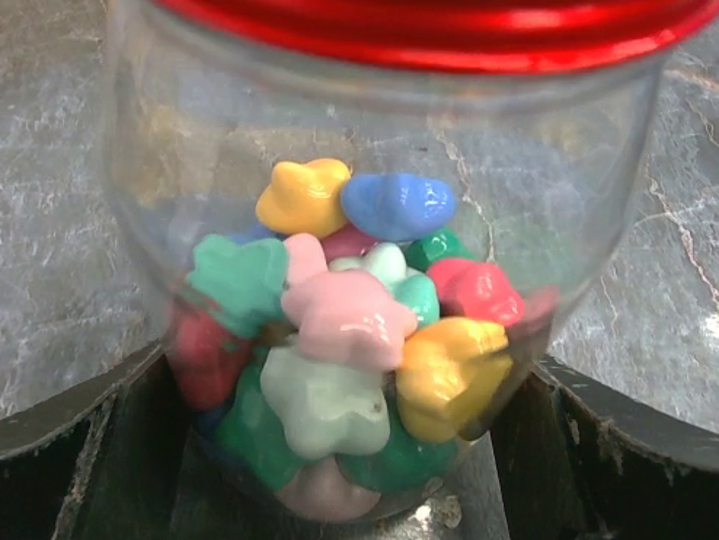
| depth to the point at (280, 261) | 101 mm. |
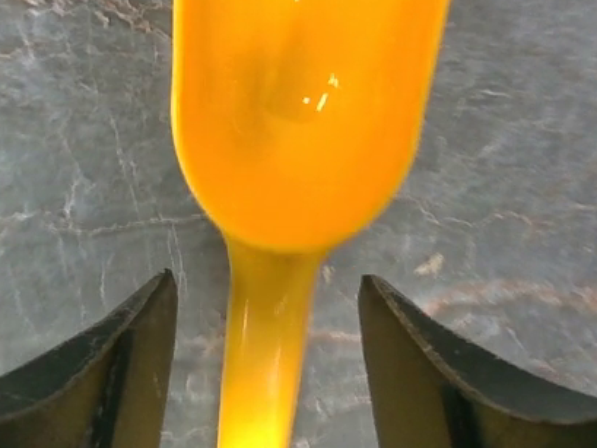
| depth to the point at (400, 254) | 200 mm. |
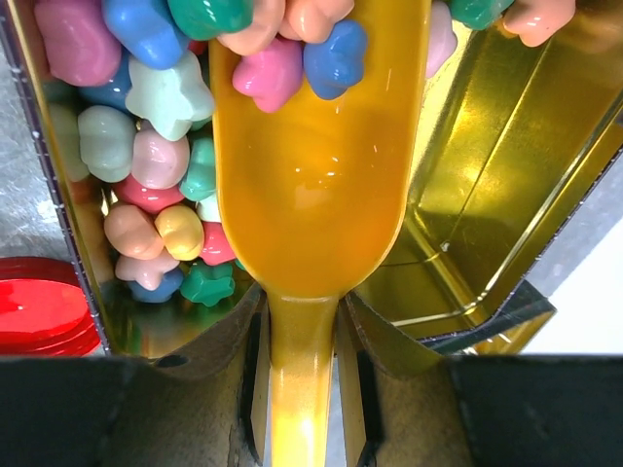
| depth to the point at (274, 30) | 103 mm. |
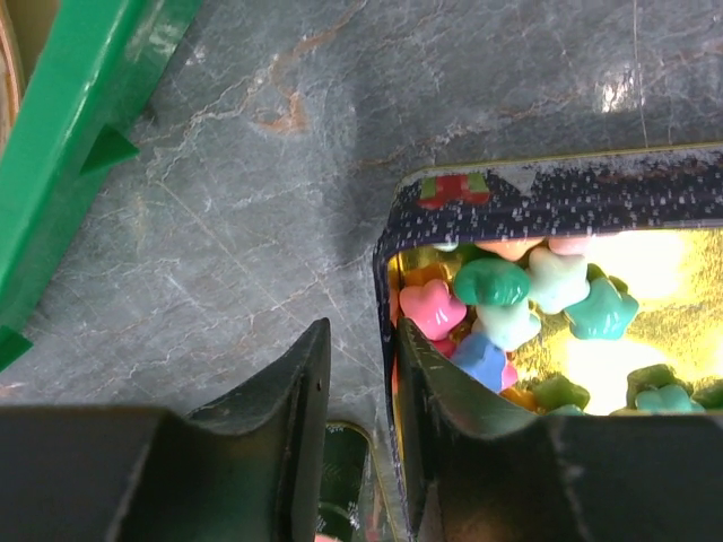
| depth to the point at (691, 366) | 171 mm. |
